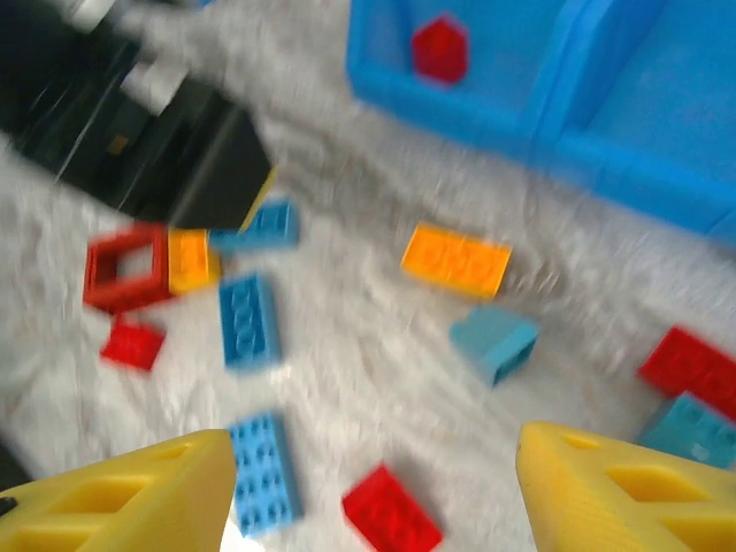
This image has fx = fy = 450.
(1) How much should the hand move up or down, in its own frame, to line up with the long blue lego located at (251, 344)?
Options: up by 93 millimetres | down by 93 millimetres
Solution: down by 93 millimetres
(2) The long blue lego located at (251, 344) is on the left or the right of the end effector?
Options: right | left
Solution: left
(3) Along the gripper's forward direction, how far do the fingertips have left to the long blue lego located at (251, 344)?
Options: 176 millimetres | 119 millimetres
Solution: 176 millimetres
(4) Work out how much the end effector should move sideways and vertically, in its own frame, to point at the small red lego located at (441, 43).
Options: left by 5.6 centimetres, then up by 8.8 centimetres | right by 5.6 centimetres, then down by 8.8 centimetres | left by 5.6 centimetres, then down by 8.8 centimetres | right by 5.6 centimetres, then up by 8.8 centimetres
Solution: right by 5.6 centimetres, then up by 8.8 centimetres
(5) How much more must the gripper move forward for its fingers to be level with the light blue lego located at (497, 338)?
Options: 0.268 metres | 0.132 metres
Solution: 0.132 metres
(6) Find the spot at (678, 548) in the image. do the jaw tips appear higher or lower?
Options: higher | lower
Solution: higher
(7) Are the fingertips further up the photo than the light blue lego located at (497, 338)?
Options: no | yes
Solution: no
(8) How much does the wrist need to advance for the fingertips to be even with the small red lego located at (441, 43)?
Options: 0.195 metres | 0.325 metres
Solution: 0.325 metres
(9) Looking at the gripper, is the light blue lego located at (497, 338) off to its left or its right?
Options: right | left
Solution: right
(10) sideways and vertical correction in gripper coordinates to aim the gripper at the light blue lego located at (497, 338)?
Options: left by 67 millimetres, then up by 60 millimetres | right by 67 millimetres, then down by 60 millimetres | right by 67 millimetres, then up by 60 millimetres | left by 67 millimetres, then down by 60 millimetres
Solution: right by 67 millimetres, then down by 60 millimetres
